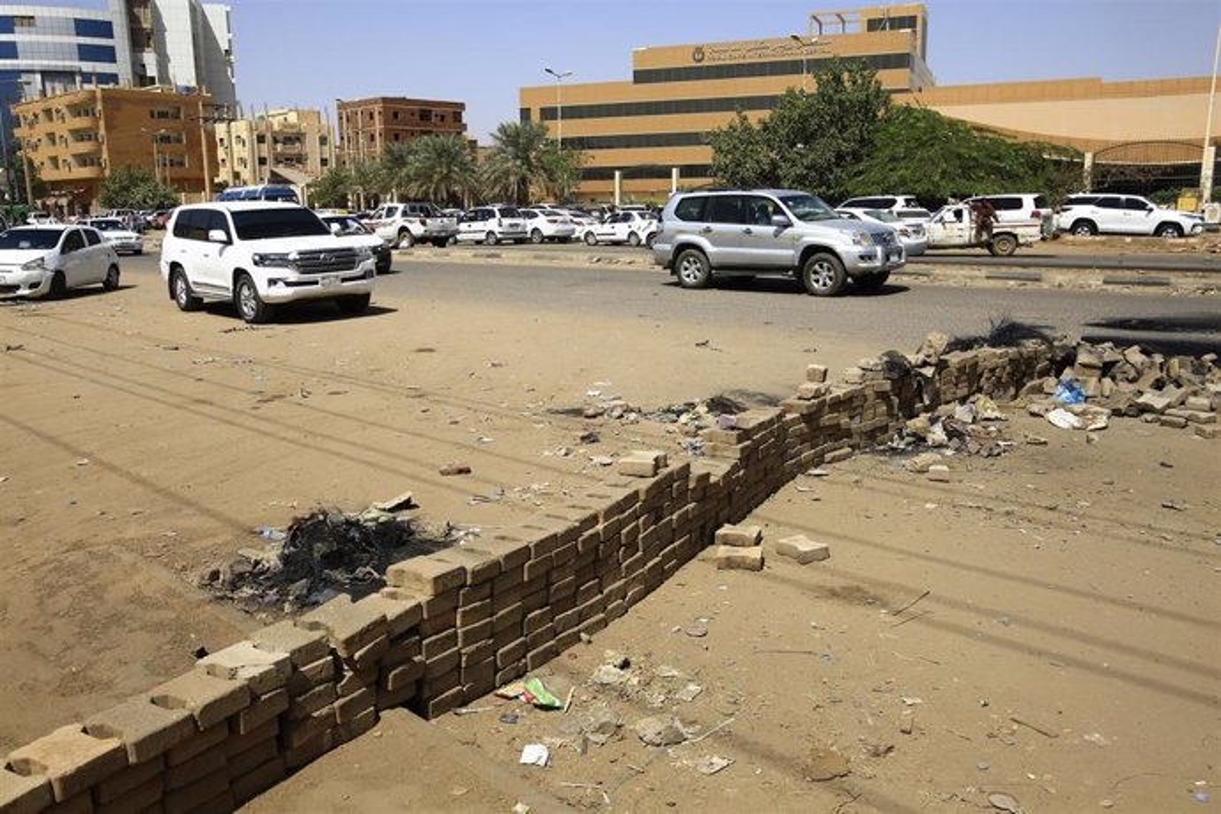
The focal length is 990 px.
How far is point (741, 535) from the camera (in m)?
5.930
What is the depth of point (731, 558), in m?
5.773
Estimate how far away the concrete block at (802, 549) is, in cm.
588.5
